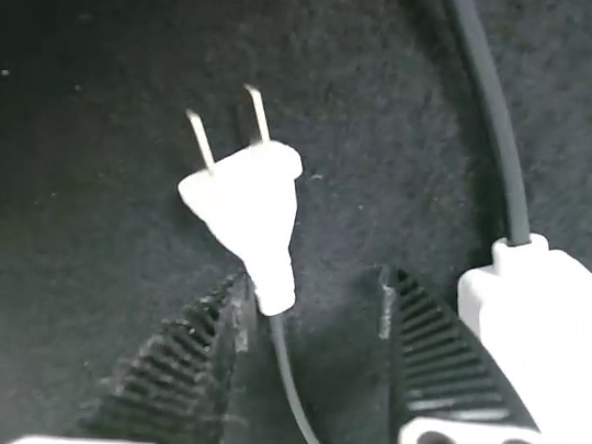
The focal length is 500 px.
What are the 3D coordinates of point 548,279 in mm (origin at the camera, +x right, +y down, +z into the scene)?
(58, 13, 114)

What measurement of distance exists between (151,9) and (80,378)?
9.6 cm

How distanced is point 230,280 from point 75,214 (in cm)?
3.9

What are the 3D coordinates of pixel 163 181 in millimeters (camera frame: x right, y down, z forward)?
(-30, -9, 115)

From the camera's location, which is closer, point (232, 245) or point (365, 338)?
point (232, 245)

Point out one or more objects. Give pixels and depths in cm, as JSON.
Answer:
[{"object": "white socket block", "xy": [539, 337], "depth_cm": 11.2}]

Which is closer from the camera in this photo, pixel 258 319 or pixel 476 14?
pixel 476 14

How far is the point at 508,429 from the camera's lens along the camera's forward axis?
7.9 cm

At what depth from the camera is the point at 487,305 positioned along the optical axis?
0.12 metres

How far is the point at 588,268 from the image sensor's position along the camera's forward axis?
0.13 m

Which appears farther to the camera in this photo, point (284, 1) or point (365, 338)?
point (365, 338)

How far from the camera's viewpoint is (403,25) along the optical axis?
10.3 cm

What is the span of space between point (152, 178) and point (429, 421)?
7.7 centimetres

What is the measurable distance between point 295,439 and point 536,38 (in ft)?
0.39

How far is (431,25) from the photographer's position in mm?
104

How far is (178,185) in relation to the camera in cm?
11.5

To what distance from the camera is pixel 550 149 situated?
4.51 inches

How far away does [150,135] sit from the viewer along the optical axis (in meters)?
0.11
